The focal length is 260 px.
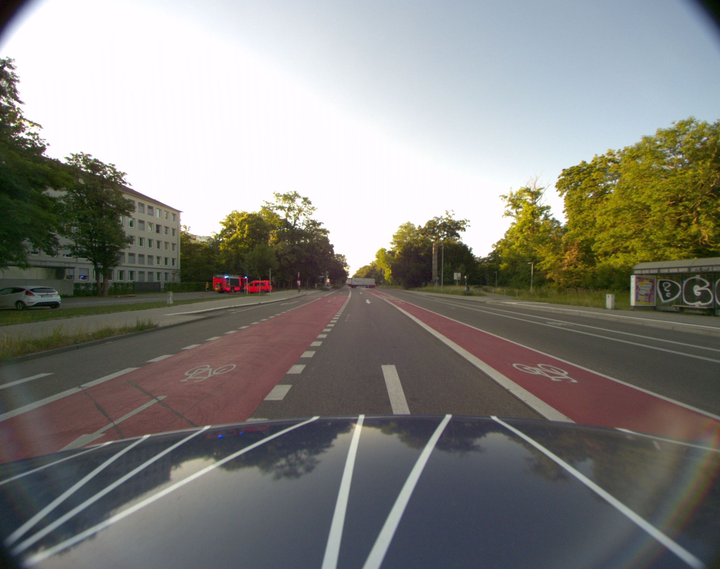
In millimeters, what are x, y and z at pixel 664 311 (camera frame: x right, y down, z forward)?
(18133, 1583, 15121)

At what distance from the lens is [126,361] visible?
19.8 feet

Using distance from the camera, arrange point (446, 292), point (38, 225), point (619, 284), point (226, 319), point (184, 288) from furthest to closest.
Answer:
point (184, 288) → point (446, 292) → point (619, 284) → point (38, 225) → point (226, 319)

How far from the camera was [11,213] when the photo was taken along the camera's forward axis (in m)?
13.1

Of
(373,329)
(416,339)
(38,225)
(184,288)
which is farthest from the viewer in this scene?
(184,288)

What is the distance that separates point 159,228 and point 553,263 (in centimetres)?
6958

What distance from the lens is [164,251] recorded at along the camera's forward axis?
2104 inches

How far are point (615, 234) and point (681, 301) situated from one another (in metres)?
14.0

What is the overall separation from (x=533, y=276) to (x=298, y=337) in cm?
3896

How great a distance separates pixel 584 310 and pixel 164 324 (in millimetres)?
23620

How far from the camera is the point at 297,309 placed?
17254 mm

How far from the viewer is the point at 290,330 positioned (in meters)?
9.49

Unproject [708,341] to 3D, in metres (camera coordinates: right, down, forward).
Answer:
(11.26, 1.84, 8.21)

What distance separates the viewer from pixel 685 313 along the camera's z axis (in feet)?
46.3

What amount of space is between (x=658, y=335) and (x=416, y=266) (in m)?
55.6

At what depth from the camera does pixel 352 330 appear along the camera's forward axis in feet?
30.5

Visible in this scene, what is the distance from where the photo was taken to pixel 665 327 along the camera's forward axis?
992 centimetres

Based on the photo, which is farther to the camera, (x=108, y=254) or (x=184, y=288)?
(x=184, y=288)

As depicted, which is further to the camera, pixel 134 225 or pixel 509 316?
pixel 134 225

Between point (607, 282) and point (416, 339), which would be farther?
point (607, 282)

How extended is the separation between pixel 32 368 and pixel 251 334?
15.5 feet

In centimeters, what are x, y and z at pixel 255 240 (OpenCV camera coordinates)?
(-2438, -1022, 6027)

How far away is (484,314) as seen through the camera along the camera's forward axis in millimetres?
14076
